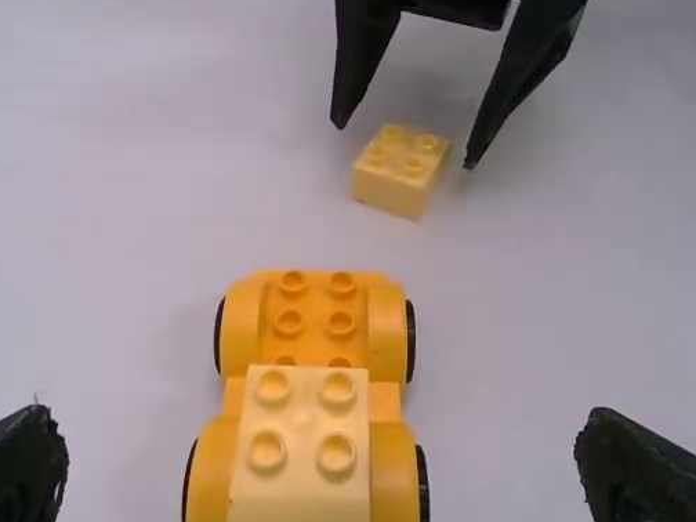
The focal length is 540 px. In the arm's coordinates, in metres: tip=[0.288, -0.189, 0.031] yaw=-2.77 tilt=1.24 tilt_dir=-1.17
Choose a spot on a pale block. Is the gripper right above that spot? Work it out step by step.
Pale block: pixel (301, 499)
Spot straight below the gripper: (330, 506)
Offset right in the picture ≈ -0.007 m
Offset up in the picture ≈ 0.002 m
Picture right, in the arm's axes = (cos(yaw), sin(yaw)) = (cos(-2.77), sin(-2.77)) = (-0.932, -0.363)
Picture up, in the arm's axes = (-sin(yaw), cos(yaw)) = (0.363, -0.932)
Move = offset right × picture right + offset up × picture up = -0.007 × (-0.932, -0.363) + 0.002 × (0.363, -0.932) = (0.007, 0.001) m
Target = tip + move = (0.288, -0.189) + (0.007, 0.001) = (0.295, -0.188) m
Length of the move = √(0.007² + 0.001²) = 0.007 m
Lined up (within 0.02 m)? 0.007 < 0.02, so yes
